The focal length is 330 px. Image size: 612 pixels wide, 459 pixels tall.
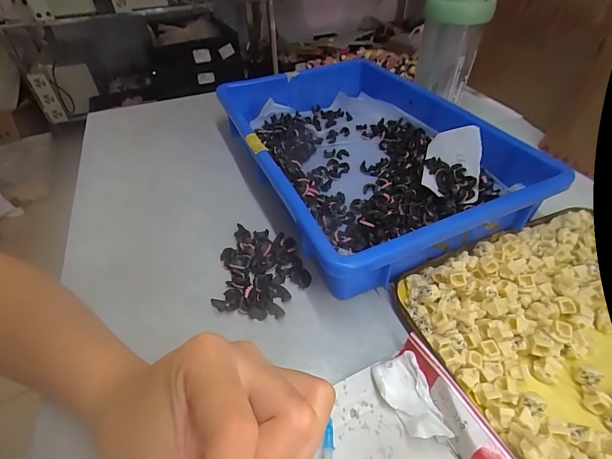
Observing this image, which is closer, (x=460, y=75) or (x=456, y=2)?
(x=456, y=2)

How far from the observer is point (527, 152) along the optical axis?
324 millimetres

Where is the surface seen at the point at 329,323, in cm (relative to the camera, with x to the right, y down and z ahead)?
(1.8, 7.6, 26.4)

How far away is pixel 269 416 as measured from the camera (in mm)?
122

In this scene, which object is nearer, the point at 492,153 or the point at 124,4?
the point at 492,153

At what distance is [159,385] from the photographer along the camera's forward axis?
0.138 m

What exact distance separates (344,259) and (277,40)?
7.777ft

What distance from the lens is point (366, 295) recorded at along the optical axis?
283 mm

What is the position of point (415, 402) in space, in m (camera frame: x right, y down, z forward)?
(0.071, 0.112, 0.214)

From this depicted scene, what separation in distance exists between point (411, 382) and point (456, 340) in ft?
0.153

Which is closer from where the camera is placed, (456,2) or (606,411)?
(606,411)

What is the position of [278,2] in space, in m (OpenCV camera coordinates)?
(-0.181, -1.486, 2.155)

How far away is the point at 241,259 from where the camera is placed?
30.0 centimetres

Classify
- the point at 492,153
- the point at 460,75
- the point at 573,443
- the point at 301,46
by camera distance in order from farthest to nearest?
the point at 301,46 → the point at 460,75 → the point at 492,153 → the point at 573,443

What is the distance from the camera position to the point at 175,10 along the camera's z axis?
1.808 m

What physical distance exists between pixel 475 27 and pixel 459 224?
30.5 cm

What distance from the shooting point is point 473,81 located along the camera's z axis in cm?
56.7

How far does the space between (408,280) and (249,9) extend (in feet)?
8.007

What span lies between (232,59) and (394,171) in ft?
4.682

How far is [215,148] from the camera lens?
0.456 m

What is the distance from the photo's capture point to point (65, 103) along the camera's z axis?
1.861 meters

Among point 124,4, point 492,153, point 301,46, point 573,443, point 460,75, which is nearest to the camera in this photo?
point 573,443

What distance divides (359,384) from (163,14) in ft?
7.100
